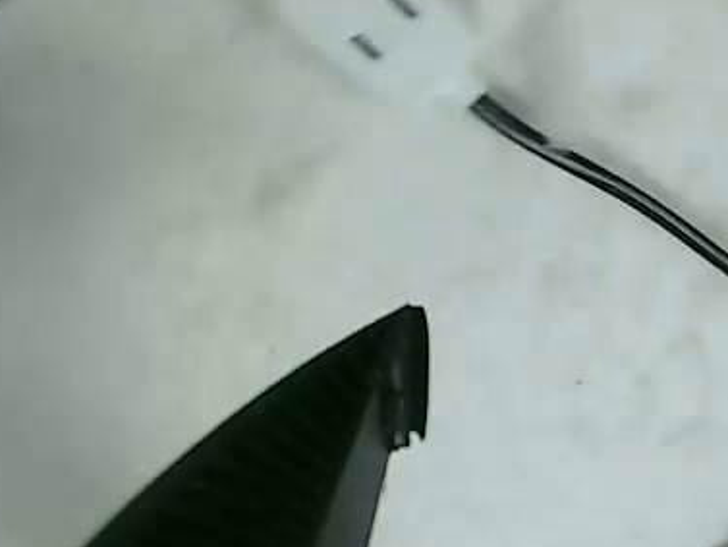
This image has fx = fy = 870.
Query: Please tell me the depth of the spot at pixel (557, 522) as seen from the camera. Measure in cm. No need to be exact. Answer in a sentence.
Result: From where the picture was taken, the spot at pixel (557, 522) is about 26 cm away.
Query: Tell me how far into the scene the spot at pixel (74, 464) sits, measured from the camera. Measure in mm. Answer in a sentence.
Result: The camera sees the spot at pixel (74, 464) at a depth of 267 mm.
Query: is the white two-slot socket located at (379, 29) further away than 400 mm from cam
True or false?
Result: false
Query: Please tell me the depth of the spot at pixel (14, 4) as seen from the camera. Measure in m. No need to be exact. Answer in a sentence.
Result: Measured from the camera, the spot at pixel (14, 4) is 0.22 m away.
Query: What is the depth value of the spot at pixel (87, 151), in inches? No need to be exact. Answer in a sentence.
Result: The spot at pixel (87, 151) lies at roughly 9 in from the camera.
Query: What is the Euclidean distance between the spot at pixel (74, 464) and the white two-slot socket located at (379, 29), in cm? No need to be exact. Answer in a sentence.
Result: The vector from the spot at pixel (74, 464) to the white two-slot socket located at (379, 29) has a length of 15 cm.
